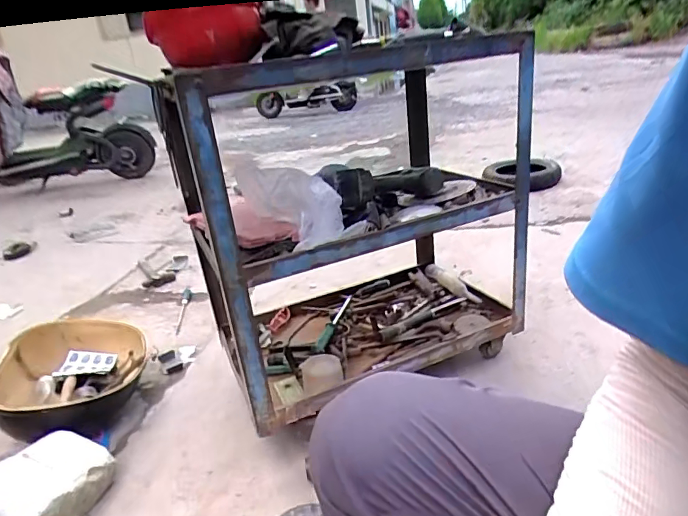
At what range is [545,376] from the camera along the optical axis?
41.04 inches

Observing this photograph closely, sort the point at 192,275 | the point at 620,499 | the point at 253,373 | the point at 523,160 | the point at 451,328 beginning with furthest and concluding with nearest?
1. the point at 192,275
2. the point at 451,328
3. the point at 523,160
4. the point at 253,373
5. the point at 620,499

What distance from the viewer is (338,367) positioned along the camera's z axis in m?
0.952

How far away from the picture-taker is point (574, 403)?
992 millimetres

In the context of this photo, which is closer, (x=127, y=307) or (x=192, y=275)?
(x=127, y=307)

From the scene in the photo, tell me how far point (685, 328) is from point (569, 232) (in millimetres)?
1564

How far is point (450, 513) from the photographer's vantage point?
1.060 feet

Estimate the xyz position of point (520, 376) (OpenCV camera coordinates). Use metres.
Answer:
(0.396, 0.266, 1.047)

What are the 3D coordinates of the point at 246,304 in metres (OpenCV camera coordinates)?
(-0.164, 0.079, 0.786)

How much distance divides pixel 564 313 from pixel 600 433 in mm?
995

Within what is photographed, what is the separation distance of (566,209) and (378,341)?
1.262 m

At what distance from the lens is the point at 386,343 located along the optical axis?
108.2cm

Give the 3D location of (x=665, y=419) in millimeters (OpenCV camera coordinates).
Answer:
(211, 106, 306)

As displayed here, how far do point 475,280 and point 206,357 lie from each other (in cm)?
86.1

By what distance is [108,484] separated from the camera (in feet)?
3.038

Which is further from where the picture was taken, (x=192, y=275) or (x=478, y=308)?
(x=192, y=275)

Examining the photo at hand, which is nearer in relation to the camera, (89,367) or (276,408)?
(276,408)

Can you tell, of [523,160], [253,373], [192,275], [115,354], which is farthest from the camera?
[192,275]

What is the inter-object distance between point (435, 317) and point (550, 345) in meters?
0.281

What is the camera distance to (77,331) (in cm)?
128.1

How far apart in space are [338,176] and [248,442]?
23.83 inches

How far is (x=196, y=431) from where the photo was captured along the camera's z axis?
106.5cm

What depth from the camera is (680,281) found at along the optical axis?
261 millimetres
